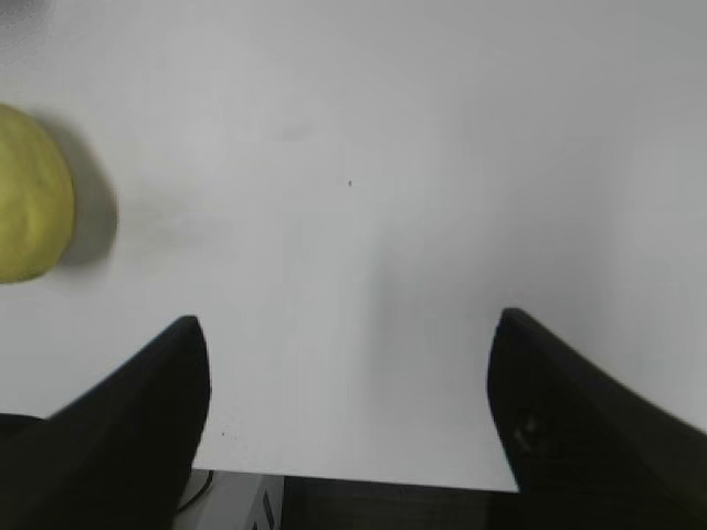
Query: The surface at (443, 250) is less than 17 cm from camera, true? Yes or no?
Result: No.
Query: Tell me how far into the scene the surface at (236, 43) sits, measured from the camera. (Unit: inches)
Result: Looking through the camera, the surface at (236, 43) is about 10.9 in away.
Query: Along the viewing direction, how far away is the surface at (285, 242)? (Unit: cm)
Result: In this image, the depth of the surface at (285, 242) is roughly 28.9 cm.
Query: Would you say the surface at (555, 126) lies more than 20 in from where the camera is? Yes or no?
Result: No.
